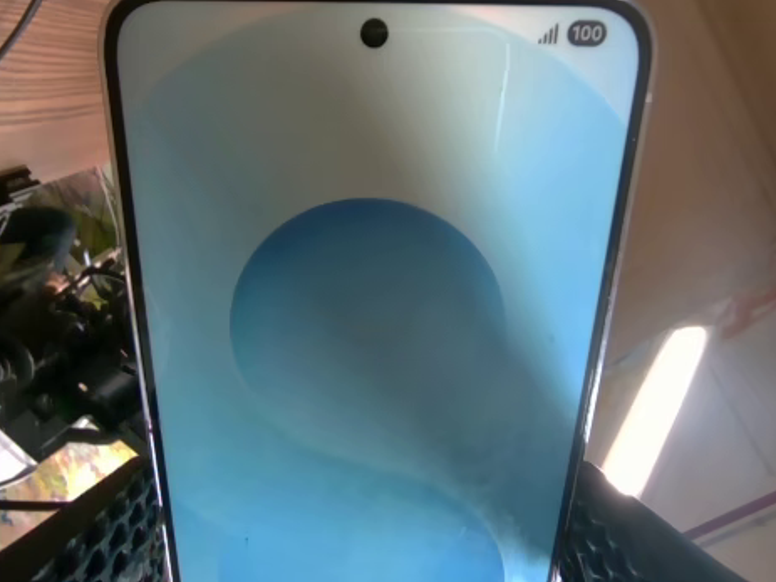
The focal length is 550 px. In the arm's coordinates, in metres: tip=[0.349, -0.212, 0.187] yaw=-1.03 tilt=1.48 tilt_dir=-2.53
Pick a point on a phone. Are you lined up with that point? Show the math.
Phone: pixel (376, 140)
Going straight down, the gripper lands at: (359, 486)
Gap right in the image ≈ 0.038 m
Gap up in the image ≈ 0.004 m
Image right, in the arm's axes = (cos(yaw), sin(yaw)) = (cos(-1.03), sin(-1.03)) = (0.515, -0.857)
Image up, in the arm's axes = (-sin(yaw), cos(yaw)) = (0.857, 0.515)
Move = gap right × image right + gap up × image up = 0.038 × (0.515, -0.857) + 0.004 × (0.857, 0.515) = (0.023, -0.031) m
Goal = tip + move = (0.349, -0.212) + (0.023, -0.031) = (0.372, -0.243) m
Length of the move = √(0.023² + (-0.031)²) = 0.039 m
Lined up (within 0.02 m)? 0.039 ≥ 0.02, so no
